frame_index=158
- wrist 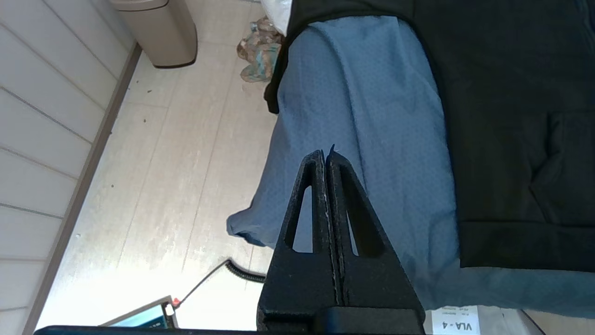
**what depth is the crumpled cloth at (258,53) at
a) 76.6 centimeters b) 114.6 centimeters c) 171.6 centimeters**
b)

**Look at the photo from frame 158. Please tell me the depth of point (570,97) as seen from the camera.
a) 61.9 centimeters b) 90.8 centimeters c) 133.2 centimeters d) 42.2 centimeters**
d)

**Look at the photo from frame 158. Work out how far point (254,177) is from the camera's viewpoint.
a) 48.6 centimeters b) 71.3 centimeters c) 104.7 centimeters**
c)

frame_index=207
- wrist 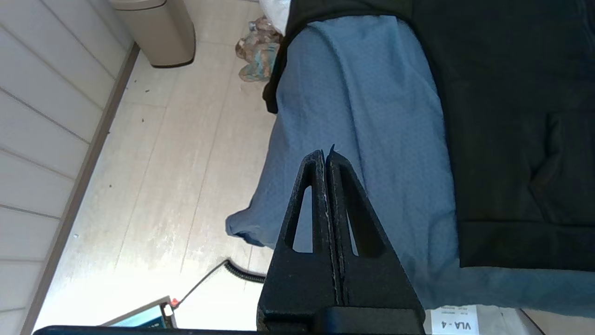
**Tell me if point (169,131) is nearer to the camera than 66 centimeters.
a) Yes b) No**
b)

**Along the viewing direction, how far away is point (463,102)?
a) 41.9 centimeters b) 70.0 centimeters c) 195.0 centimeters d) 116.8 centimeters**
a)

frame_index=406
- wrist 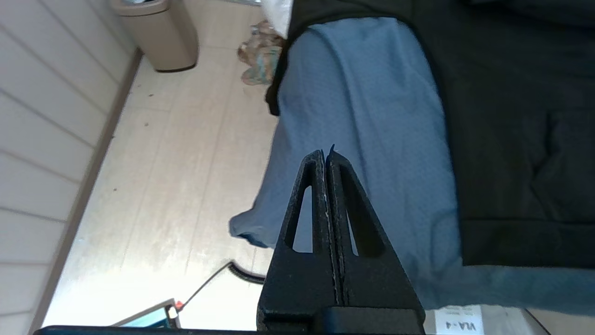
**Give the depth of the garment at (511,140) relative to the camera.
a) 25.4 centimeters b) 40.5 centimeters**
b)

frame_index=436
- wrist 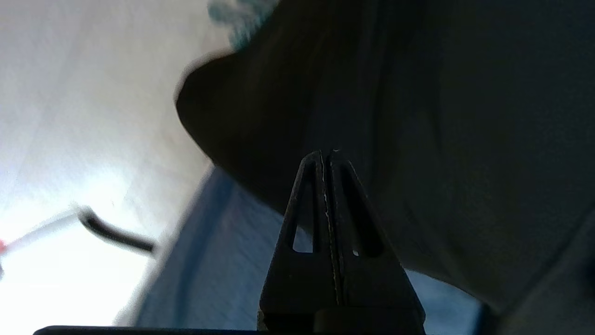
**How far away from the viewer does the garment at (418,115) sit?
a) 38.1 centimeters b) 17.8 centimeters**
b)

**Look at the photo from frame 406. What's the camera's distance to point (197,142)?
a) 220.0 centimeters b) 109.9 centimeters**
b)

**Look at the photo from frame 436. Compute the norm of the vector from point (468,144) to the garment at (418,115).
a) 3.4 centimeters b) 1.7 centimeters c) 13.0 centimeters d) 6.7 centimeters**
a)

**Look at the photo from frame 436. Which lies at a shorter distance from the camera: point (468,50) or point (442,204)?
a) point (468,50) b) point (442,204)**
a)

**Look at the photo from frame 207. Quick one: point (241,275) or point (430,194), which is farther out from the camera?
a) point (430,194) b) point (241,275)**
b)

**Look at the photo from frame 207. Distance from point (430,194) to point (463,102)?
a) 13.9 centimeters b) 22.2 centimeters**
a)

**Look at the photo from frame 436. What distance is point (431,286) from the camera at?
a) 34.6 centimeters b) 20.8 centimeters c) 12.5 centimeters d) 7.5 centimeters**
b)

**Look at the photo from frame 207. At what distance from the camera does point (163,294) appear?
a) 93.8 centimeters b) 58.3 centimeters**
a)

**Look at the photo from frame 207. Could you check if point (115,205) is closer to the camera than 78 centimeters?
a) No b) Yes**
a)

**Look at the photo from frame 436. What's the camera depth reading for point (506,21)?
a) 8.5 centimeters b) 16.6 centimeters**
b)

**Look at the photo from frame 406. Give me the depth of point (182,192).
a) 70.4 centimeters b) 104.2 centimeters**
b)

